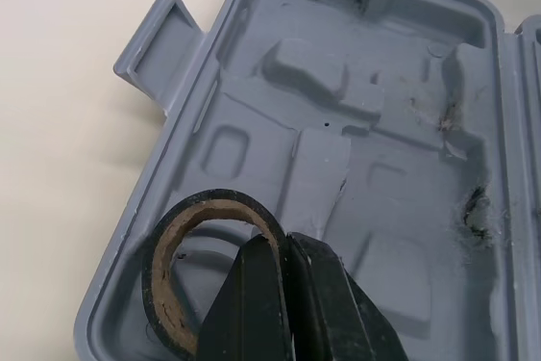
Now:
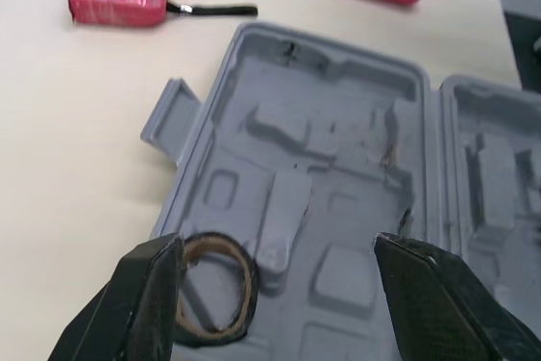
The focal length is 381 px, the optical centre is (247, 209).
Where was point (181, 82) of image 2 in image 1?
[175, 0]
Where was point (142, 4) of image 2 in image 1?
out of view
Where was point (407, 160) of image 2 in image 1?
[478, 122]
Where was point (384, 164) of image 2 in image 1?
[444, 127]
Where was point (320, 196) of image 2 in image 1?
[358, 167]
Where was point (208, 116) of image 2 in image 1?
[211, 51]
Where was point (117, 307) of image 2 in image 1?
on the gripper
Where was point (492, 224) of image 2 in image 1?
out of view
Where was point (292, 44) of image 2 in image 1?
out of view
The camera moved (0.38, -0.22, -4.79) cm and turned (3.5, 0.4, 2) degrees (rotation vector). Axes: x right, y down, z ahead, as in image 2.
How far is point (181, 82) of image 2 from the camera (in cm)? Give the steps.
Match in image 1: (175, 0)
Lens distortion: small
With the camera's turn undone = (175, 0) rotated by (-3.5, -0.4, -2) degrees = (168, 32)
Shift in y = 32 - 82 = -50 px
Pixels from centre = 32 - 209 = -177 px
Depth = (focal length × move down - pixels from centre × move ahead) / shift = (381 × (-0.22) - (-177) × (-4.79)) / (-50) = (-83.82 - 847.83) / (-50) = -931.65 / (-50) = 18.6 cm
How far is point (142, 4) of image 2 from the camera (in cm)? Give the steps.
Match in image 1: out of view, so can't triangulate
Estimated depth ≈ 24.1 cm
